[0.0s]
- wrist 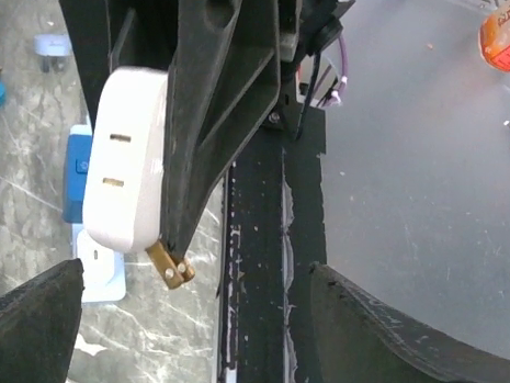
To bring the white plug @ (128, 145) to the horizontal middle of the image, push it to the right.
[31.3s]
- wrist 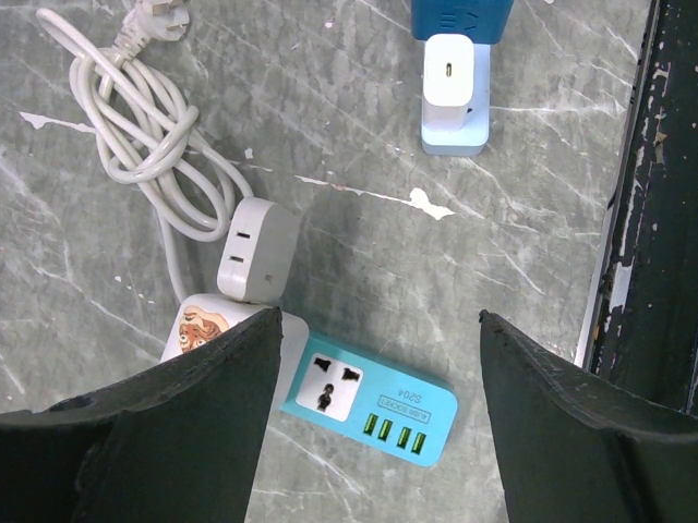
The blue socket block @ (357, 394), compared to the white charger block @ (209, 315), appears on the right side in the image.
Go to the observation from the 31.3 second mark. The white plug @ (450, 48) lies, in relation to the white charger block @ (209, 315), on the right side of it in the image.
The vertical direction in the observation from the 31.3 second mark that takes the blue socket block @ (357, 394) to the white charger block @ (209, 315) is up.
